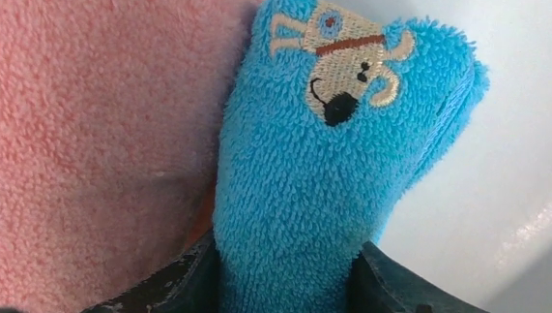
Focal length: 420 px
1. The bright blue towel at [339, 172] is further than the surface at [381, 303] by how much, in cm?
2.3cm more distance.
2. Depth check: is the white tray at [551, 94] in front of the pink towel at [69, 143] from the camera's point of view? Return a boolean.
False
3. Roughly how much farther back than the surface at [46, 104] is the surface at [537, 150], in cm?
Looks like 4.8cm.
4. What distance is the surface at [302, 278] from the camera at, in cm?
Roughly 10.4cm from the viewpoint.
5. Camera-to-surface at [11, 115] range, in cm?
Roughly 9.3cm from the viewpoint.
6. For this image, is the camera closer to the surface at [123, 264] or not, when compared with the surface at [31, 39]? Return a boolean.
False
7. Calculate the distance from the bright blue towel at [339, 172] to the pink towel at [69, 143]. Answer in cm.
Around 6.3cm.
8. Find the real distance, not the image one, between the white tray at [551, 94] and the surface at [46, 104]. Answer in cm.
The distance is about 14.8cm.
